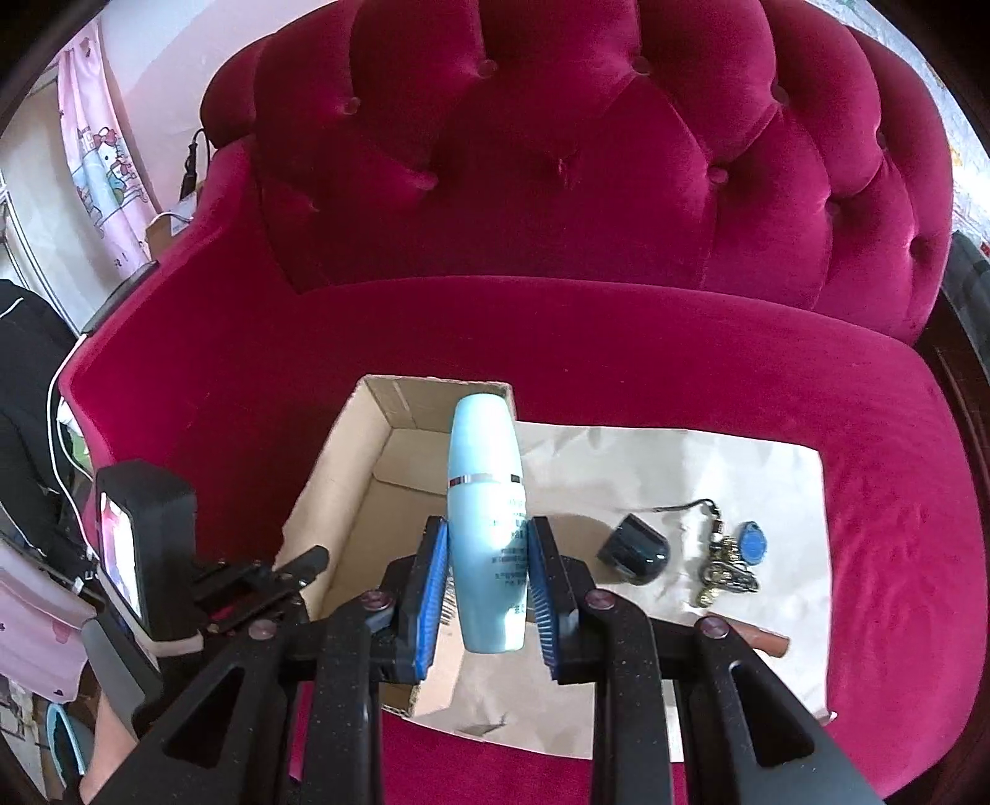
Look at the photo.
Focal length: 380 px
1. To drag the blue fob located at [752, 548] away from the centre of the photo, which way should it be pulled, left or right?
right
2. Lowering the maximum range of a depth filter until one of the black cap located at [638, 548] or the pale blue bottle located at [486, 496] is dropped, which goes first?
the black cap
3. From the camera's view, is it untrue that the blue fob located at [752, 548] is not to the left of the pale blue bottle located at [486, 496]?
no
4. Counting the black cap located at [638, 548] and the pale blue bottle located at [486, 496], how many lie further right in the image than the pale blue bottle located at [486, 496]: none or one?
one
